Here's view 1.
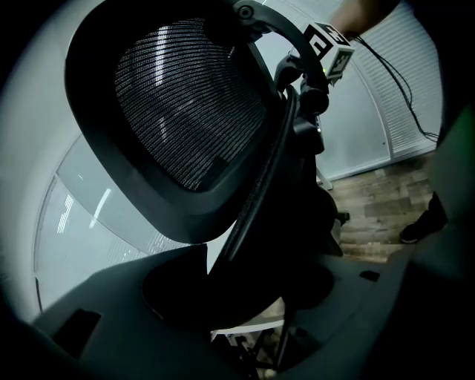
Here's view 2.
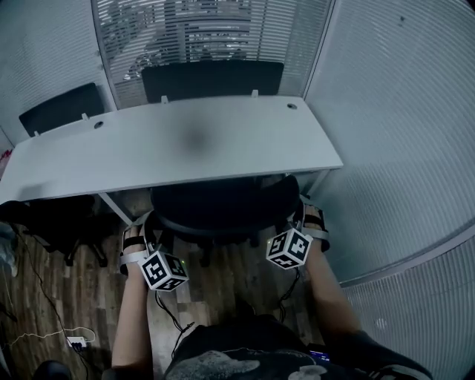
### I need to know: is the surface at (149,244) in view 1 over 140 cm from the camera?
No.

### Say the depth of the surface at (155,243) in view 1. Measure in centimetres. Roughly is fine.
71 cm.

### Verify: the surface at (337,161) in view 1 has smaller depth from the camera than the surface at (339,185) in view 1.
Yes.

